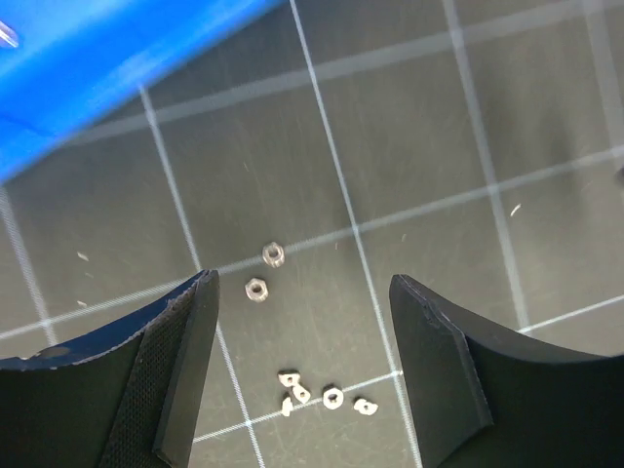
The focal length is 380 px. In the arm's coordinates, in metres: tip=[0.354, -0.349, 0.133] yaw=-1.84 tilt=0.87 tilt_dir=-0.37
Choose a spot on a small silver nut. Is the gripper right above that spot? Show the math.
Small silver nut: at (274, 255)
Where the gripper would land: (287, 261)
Offset right in the picture ≈ -0.009 m
Offset up in the picture ≈ 0.004 m
Picture right, in the arm's axes = (cos(yaw), sin(yaw)) = (cos(-1.84), sin(-1.84)) = (-0.266, -0.964)
Picture up, in the arm's axes = (-sin(yaw), cos(yaw)) = (0.964, -0.266)
Move = offset right × picture right + offset up × picture up = -0.009 × (-0.266, -0.964) + 0.004 × (0.964, -0.266) = (0.006, 0.008) m
Target = tip + move = (0.354, -0.349) + (0.006, 0.008) = (0.360, -0.341) m
Length of the move = √(0.006² + 0.008²) = 0.010 m
Lined up (within 0.02 m)? 0.010 < 0.02, so yes
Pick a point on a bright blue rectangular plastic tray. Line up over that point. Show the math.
Bright blue rectangular plastic tray: at (85, 54)
Where the gripper would land: (287, 261)
Offset right in the picture ≈ -0.102 m
Offset up in the picture ≈ 0.107 m
Picture right, in the arm's axes = (cos(yaw), sin(yaw)) = (cos(-1.84), sin(-1.84)) = (-0.266, -0.964)
Picture up, in the arm's axes = (-sin(yaw), cos(yaw)) = (0.964, -0.266)
Move = offset right × picture right + offset up × picture up = -0.102 × (-0.266, -0.964) + 0.107 × (0.964, -0.266) = (0.130, 0.070) m
Target = tip + move = (0.354, -0.349) + (0.130, 0.070) = (0.484, -0.279) m
Length of the move = √(0.130² + 0.070²) = 0.148 m
Lined up before moving (within 0.02 m)? 0.148 ≥ 0.02, so no
